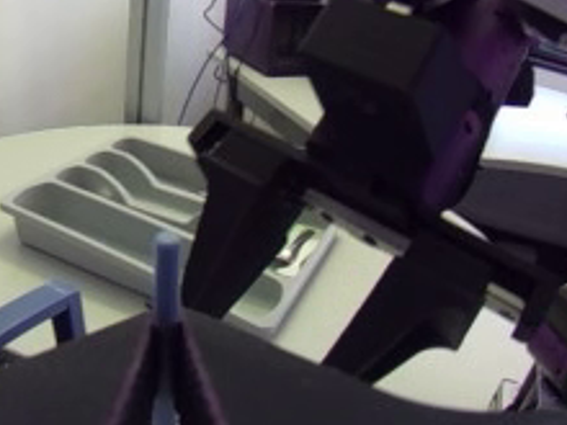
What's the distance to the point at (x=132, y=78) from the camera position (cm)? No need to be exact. About 106 cm from the camera.
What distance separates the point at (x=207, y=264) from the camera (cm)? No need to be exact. 22 cm or so.
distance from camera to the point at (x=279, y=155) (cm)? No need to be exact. Somewhere near 22 cm.
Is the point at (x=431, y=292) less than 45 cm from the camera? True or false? true
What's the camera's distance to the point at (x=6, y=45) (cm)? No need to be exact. The point at (x=6, y=45) sits about 96 cm away.
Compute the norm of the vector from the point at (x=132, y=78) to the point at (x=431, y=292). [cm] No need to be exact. Just about 97 cm.
